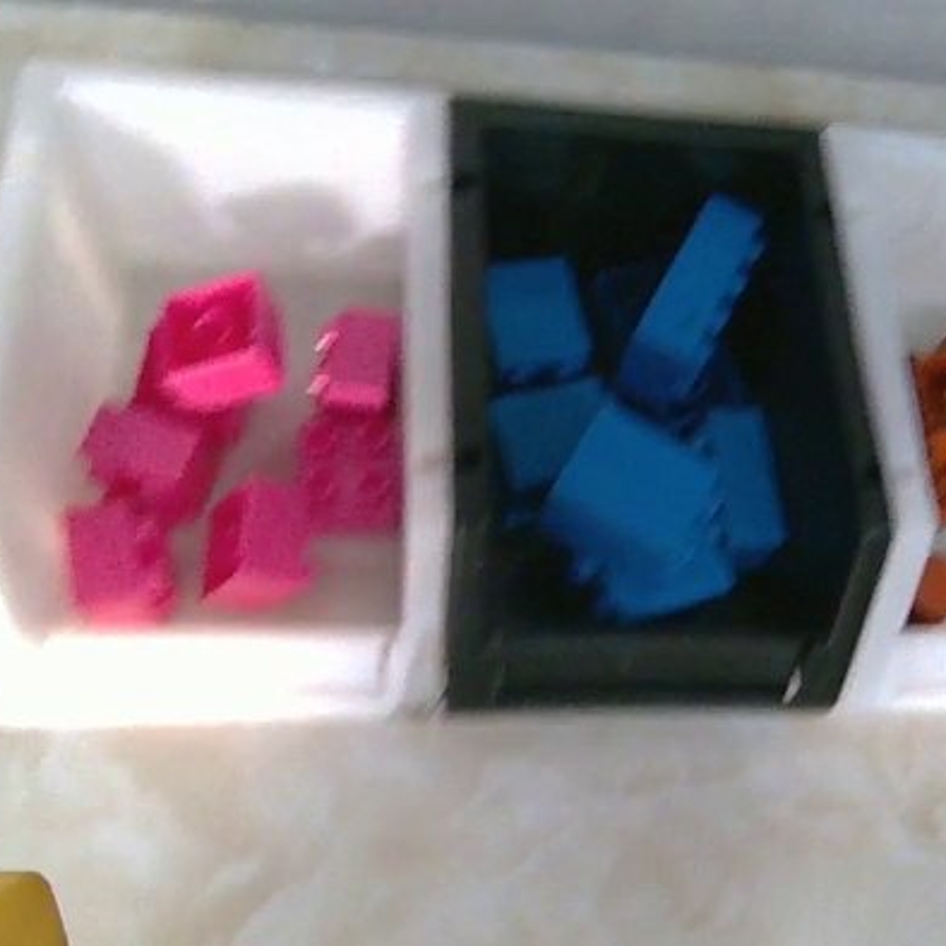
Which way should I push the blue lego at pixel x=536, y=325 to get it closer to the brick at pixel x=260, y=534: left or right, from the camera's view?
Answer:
left
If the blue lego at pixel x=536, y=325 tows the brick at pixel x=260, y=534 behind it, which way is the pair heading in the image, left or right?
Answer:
right
